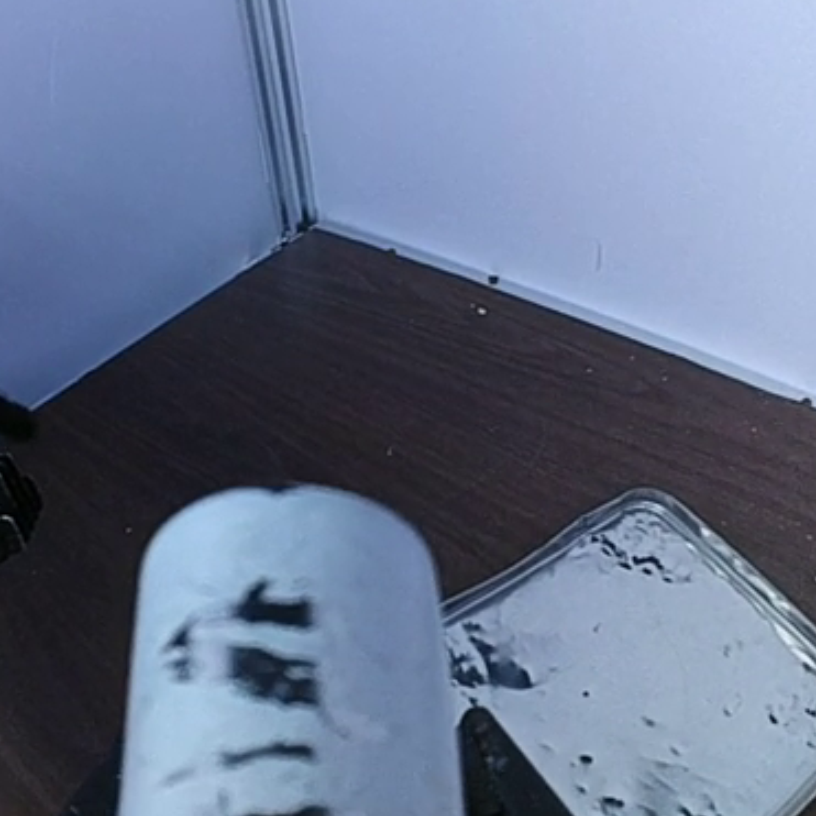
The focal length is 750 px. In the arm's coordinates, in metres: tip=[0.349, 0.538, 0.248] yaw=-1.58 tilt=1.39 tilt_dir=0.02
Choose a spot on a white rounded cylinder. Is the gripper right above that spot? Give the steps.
White rounded cylinder: pixel (287, 729)
Going straight down, the gripper lands at: (313, 743)
Error right in the image ≈ 0.001 m
Error up in the image ≈ -0.014 m
Image right, in the arm's axes = (cos(yaw), sin(yaw)) = (cos(-1.58), sin(-1.58)) = (-0.009, -1.000)
Image up, in the arm's axes = (-sin(yaw), cos(yaw)) = (1.000, -0.009)
Move = error right × image right + error up × image up = 0.001 × (-0.009, -1.000) + (-0.014) × (1.000, -0.009) = (-0.014, -0.001) m
Goal = tip + move = (0.349, 0.538) + (-0.014, -0.001) = (0.335, 0.537) m
Distance to move = √((-0.014)² + (-0.001)²) = 0.014 m
Lined up (within 0.02 m)? 0.014 < 0.02, so yes
